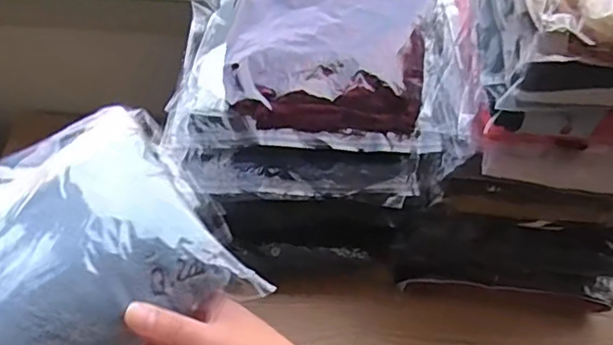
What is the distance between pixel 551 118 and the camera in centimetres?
47.9

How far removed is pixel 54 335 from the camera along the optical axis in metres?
0.30

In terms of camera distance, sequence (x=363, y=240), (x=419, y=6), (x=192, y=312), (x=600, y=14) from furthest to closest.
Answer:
1. (x=363, y=240)
2. (x=419, y=6)
3. (x=600, y=14)
4. (x=192, y=312)

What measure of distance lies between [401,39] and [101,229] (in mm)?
371

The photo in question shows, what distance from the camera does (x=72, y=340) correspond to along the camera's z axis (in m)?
0.30

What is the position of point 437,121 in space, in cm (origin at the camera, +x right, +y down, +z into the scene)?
(12.8, -5.1, 55.7)

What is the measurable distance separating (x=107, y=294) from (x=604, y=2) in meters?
0.37

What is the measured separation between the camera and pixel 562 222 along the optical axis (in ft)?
2.05

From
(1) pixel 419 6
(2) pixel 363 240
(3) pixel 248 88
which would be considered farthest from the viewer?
(2) pixel 363 240

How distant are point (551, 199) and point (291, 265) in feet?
0.97

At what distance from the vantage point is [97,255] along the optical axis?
12.41 inches

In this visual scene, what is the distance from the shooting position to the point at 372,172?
58.2cm

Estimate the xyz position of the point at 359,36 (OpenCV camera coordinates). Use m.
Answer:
(0.053, -0.137, 0.572)

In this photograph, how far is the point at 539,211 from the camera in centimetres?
60.8

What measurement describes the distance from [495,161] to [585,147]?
0.08m

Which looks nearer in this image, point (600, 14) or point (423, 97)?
point (600, 14)

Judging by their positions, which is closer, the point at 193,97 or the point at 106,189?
the point at 106,189

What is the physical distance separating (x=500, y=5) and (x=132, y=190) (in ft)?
1.09

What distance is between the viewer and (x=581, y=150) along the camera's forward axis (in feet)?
1.80

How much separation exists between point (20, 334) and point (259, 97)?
304mm

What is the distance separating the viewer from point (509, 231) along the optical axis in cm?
63.2

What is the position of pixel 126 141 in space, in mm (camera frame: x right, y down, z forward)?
(-128, -22, 397)

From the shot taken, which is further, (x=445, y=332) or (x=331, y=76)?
(x=445, y=332)
